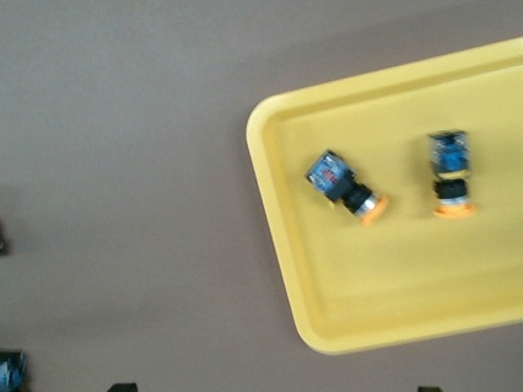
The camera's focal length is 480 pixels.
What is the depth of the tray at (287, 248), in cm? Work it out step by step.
Physical size ≈ 26.6 cm
Edge pixels: (427, 60), (487, 327)
Apparent size = √((487 − 427)² + (327 − 60)²) = 274 px
Distance from the camera = focal length × physical size / apparent size = 480 × 26.6 / 274 = 46.6 cm
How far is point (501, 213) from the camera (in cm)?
47.1
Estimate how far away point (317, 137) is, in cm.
45.9
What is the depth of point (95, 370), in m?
0.551
